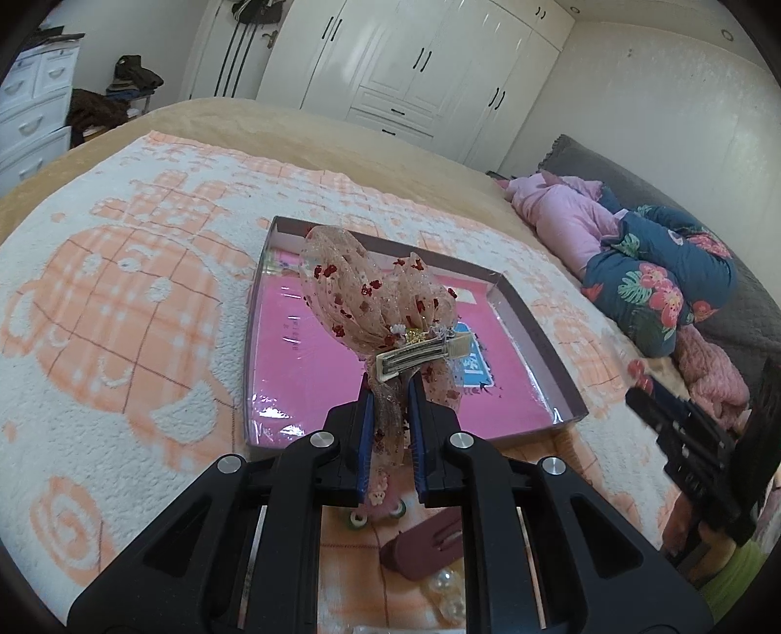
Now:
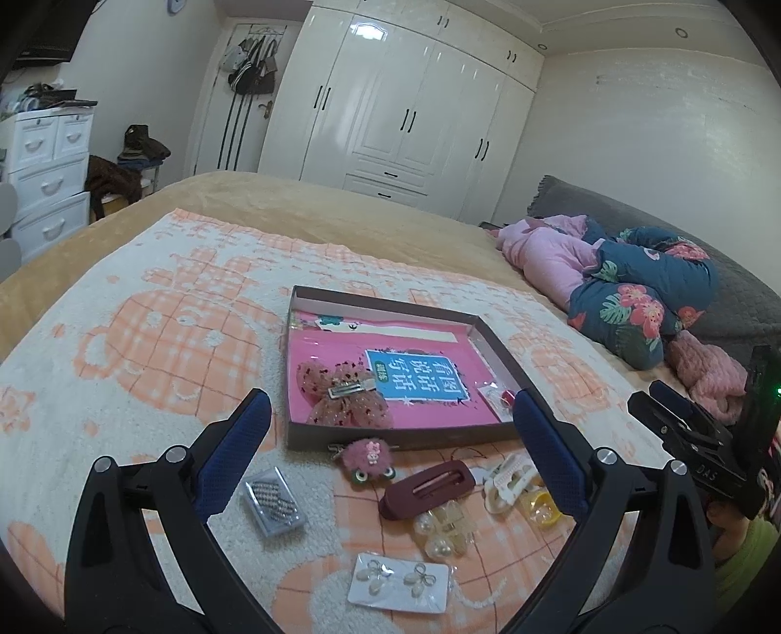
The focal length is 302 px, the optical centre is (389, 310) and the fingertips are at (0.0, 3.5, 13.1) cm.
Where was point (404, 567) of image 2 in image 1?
out of view
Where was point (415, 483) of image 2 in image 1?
[433, 529]
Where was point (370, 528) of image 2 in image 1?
[368, 586]
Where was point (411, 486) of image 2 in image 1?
[428, 533]
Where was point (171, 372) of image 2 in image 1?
[99, 343]
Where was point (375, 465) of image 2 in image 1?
[379, 507]
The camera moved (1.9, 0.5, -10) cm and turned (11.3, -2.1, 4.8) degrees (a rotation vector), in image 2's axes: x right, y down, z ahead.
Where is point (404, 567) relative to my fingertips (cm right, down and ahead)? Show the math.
In image 1: out of view, so can't triangulate
Estimated depth: about 14.4 cm
Right of the camera: about 1.0 cm
Down from the camera: about 16.9 cm
From the fingertips = (right, down, depth) - fingertips = (1.0, 16.9, 14.4) - (0.0, 3.5, 13.1) = (1.0, 13.4, 1.3) cm
If I closed now, would that point be between the fingertips? no
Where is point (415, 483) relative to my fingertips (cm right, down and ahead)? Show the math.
In image 1: (433, 529)
Lens distortion: too large to triangulate
Estimated depth: about 20.3 cm
Right of the camera: about 1.9 cm
Down from the camera: about 13.3 cm
From the fingertips = (right, down, depth) - fingertips = (1.9, 13.3, 20.3) - (0.0, 3.5, 13.1) = (1.9, 9.8, 7.2) cm
If I closed now, would that point be between the fingertips? no
